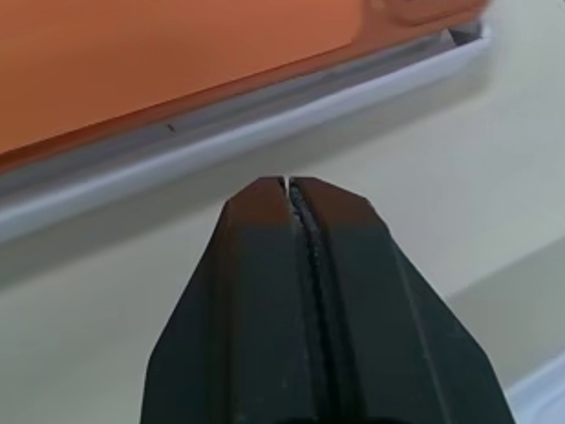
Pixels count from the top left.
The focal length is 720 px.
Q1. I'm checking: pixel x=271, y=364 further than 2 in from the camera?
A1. Yes

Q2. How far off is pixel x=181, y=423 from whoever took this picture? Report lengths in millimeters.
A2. Close to 61 mm.

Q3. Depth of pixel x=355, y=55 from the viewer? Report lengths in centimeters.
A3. Roughly 18.5 cm.

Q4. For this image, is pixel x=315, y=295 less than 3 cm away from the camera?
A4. No

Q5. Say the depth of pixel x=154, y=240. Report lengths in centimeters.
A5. 17.5 cm.

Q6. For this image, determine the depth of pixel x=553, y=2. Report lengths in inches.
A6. About 10.5 in from the camera.

